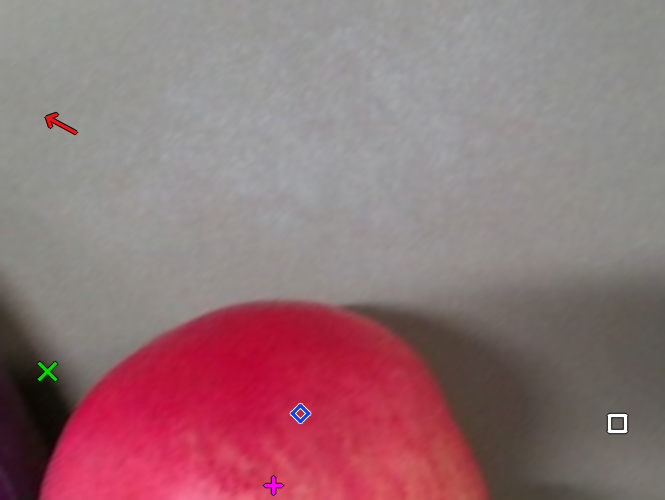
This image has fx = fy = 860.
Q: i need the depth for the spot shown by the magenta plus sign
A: Its depth is about 116 mm.
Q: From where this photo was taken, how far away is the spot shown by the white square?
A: Depth: 169 mm.
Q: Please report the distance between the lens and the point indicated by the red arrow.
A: It's about 200 mm away.
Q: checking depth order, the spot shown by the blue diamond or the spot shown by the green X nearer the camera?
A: The spot shown by the blue diamond is nearer the lens.
